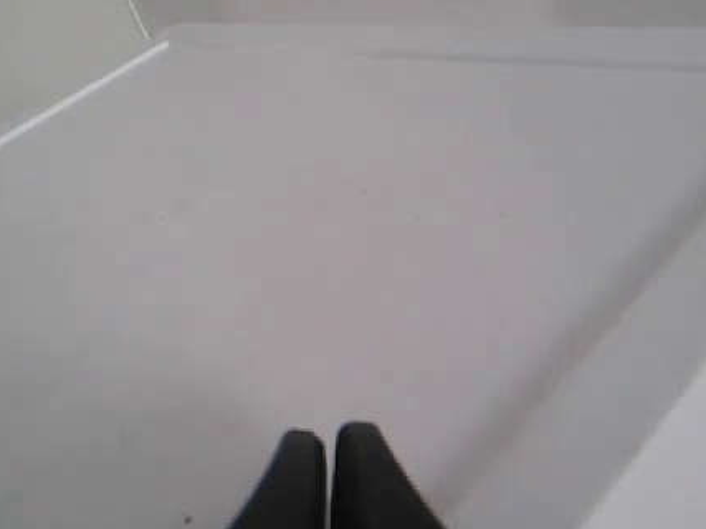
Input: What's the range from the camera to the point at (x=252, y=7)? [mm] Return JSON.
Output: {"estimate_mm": 795}
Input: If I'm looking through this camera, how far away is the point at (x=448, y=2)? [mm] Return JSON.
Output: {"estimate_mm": 606}
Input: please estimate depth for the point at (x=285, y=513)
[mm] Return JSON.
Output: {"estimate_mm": 90}
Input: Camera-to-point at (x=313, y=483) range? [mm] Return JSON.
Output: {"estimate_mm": 98}
